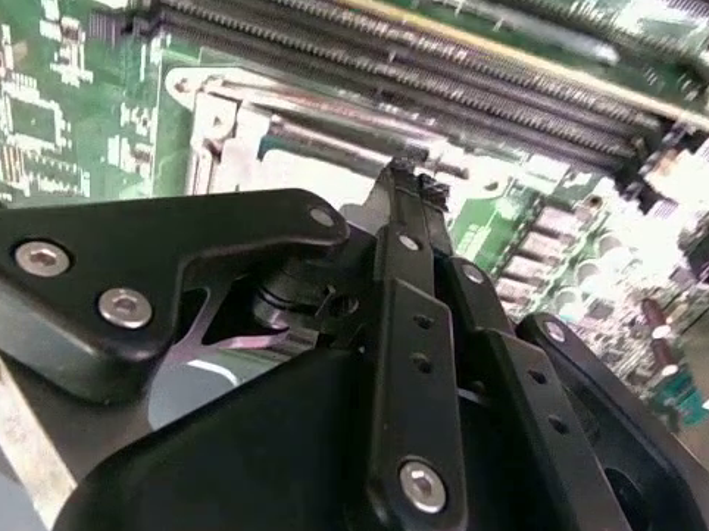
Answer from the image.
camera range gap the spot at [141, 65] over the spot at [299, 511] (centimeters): 9.8
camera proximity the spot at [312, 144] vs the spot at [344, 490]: spot at [344, 490]
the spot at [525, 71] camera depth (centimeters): 14.7
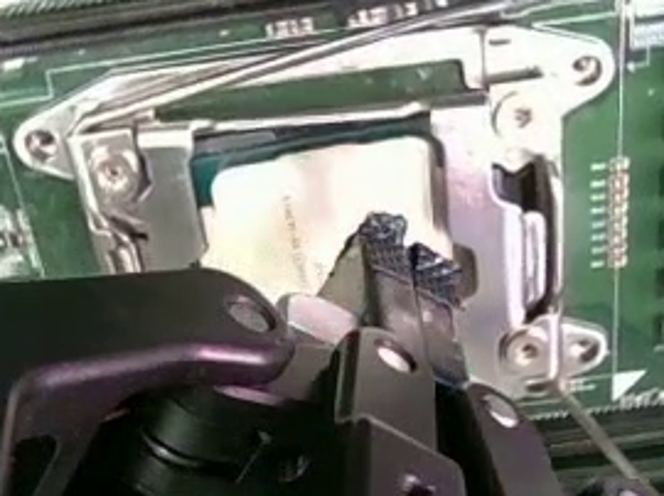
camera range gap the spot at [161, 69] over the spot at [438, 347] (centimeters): 3.1
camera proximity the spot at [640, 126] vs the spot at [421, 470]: spot at [421, 470]
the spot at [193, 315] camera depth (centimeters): 10.6
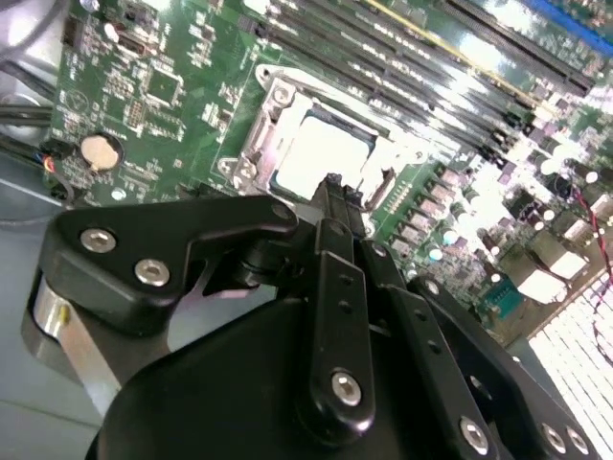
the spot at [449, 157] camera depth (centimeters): 21.3
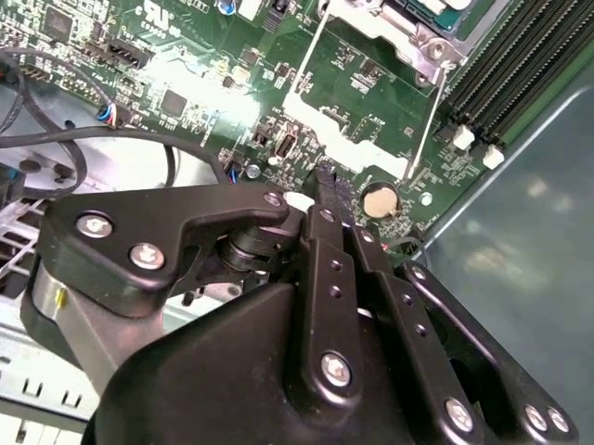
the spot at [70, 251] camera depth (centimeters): 6.5
